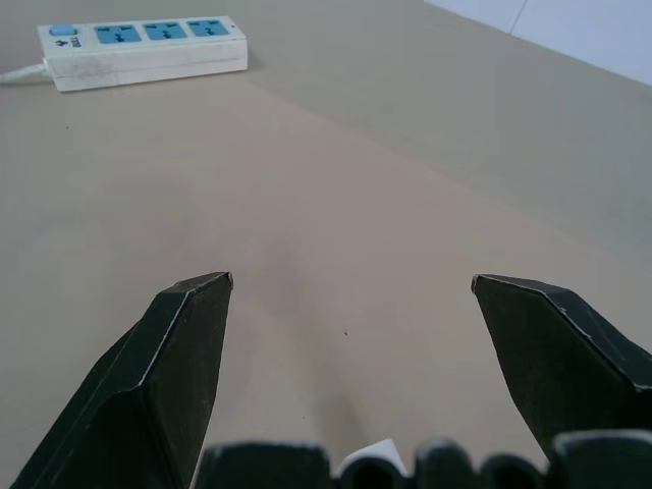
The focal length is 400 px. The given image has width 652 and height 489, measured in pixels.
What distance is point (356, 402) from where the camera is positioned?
19.7 cm

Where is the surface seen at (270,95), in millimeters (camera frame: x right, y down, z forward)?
(-47, -142, 389)

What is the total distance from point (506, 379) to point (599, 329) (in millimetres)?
28

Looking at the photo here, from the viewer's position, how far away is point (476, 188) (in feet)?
1.088

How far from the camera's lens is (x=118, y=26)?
1.185 ft

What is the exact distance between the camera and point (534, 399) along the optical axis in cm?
7.8

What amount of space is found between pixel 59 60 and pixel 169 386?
14.29 inches

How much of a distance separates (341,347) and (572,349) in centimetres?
15.5

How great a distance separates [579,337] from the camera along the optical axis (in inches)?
2.57

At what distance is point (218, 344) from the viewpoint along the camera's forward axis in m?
0.092

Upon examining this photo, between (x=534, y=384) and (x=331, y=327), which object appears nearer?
(x=534, y=384)

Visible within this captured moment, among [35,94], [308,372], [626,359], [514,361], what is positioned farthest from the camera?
[35,94]

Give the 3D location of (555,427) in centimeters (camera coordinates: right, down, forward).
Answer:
(4.3, 3.3, 7.2)

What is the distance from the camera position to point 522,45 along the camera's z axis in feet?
1.930

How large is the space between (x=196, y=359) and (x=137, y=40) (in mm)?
367

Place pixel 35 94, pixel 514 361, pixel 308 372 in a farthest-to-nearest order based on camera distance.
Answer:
pixel 35 94 → pixel 308 372 → pixel 514 361

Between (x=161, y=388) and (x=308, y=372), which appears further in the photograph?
(x=308, y=372)

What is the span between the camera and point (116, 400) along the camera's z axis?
0.057 meters

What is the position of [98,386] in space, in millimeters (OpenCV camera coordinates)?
(-32, 21, 58)

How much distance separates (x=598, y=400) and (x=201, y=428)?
69 millimetres

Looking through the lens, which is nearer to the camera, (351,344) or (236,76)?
(351,344)

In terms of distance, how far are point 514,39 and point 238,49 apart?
443 millimetres

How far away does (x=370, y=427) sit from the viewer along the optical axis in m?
0.190
